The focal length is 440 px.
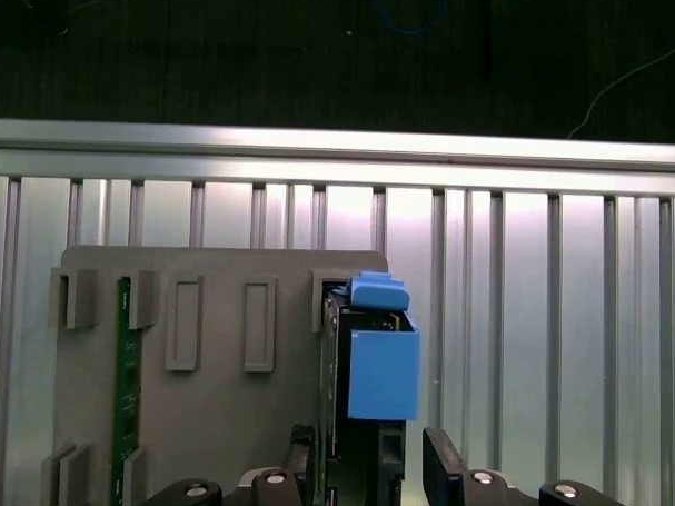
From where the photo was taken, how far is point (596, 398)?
0.954 ft

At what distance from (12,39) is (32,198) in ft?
3.668

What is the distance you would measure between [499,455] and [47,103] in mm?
1252

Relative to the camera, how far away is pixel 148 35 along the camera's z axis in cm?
108.7

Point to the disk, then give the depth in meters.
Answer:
(383, 367), 0.129 meters

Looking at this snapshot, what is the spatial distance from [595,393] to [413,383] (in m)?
0.227

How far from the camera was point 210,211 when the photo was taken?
0.286m

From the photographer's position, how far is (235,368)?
0.275 meters

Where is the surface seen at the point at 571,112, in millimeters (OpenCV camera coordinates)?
(605, -363, 1125)

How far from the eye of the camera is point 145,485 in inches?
10.47

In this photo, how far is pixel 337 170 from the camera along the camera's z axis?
291 mm

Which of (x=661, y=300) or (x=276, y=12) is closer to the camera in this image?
(x=661, y=300)

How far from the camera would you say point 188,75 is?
3.564ft

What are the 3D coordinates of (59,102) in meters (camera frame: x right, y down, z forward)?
(-0.687, -0.371, 1.084)

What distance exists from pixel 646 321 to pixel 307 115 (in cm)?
93.3

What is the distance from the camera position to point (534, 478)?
0.941 ft

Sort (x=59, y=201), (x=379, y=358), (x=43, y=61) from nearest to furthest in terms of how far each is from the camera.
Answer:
1. (x=379, y=358)
2. (x=59, y=201)
3. (x=43, y=61)

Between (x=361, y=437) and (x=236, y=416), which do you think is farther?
(x=236, y=416)

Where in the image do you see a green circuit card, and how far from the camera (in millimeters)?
[125,385], 256 millimeters
